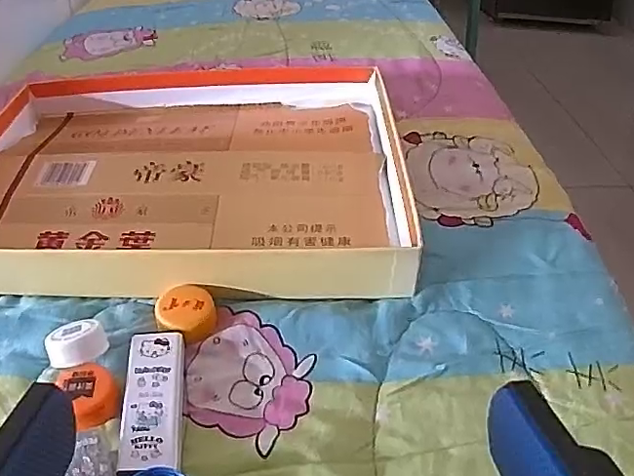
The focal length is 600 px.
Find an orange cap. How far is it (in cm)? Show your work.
Location: (184, 307)
Endpoints: (161, 294), (215, 327)
Apparent size = √((215 − 161)² + (327 − 294)²) = 63 px
Real size ≈ 3.3 cm
Distance from the camera = focal length × real size ÷ apparent size = 600 × 3.3 ÷ 63 = 31.4 cm
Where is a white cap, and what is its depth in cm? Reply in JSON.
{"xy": [76, 342], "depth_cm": 26.3}
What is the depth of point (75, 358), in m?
0.263
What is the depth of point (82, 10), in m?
0.806
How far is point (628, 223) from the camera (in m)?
1.198
